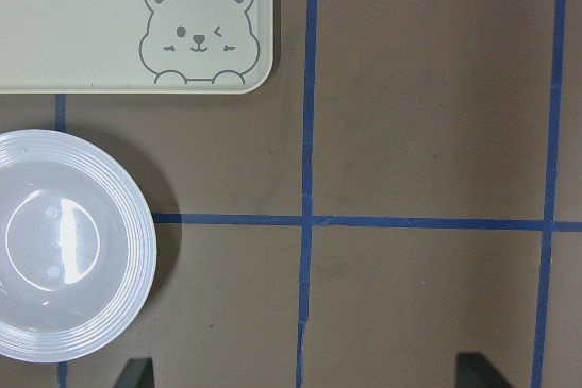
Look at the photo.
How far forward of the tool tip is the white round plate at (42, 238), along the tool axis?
32.7 centimeters.
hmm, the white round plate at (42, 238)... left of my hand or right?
left
